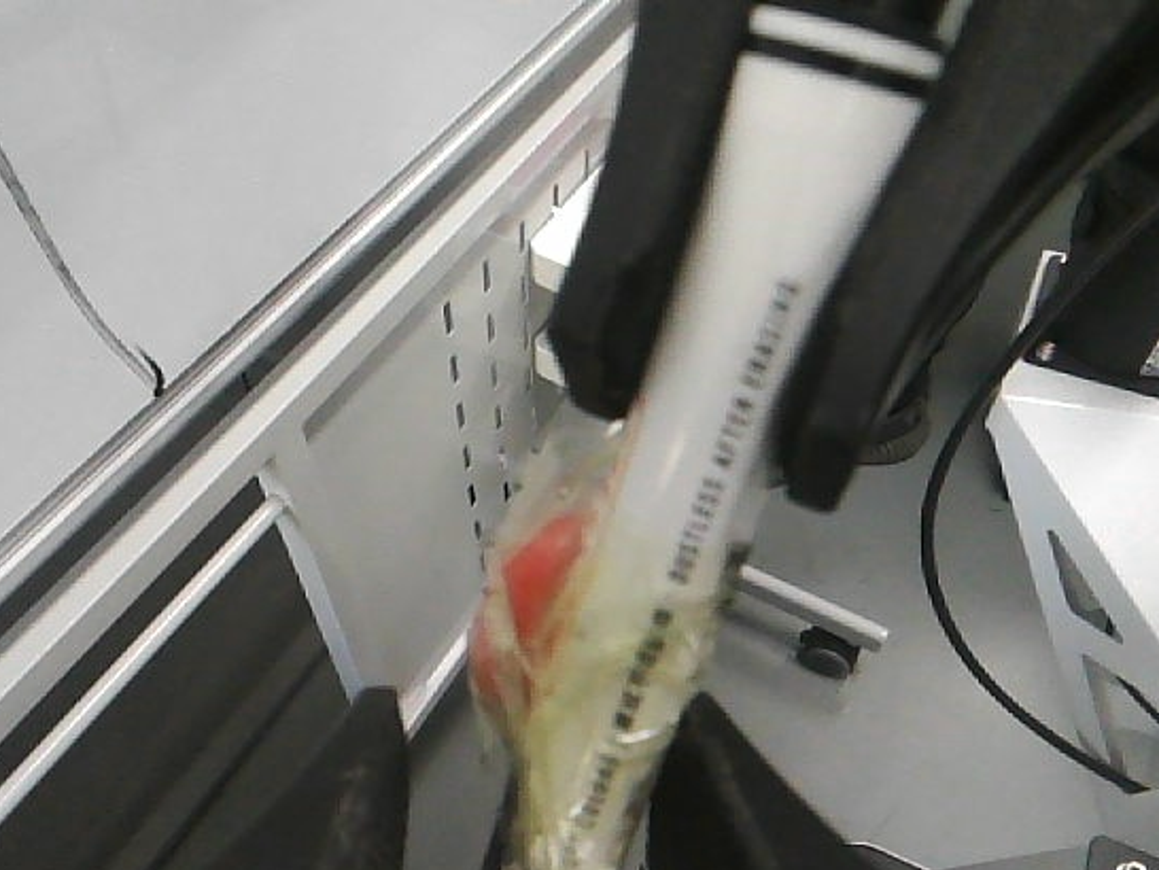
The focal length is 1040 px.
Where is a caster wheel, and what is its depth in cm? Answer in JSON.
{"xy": [828, 654], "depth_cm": 121.9}
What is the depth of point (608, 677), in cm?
9.7
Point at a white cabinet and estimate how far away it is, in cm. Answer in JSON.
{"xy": [1104, 552], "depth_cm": 46.2}
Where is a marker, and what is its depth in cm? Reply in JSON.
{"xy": [765, 319], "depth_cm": 8.8}
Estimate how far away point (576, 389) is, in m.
0.100
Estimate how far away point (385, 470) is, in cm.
58.9
